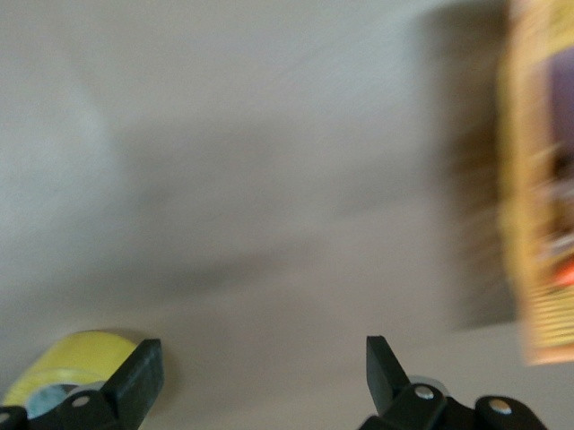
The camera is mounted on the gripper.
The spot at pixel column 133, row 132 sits 0.273 meters from the camera.
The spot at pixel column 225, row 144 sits 0.277 meters from the camera.
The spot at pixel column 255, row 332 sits 0.325 meters from the camera.
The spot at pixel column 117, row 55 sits 0.257 meters from the camera.
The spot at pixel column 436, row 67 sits 0.260 meters from the camera.
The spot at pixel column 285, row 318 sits 0.322 meters from the camera.
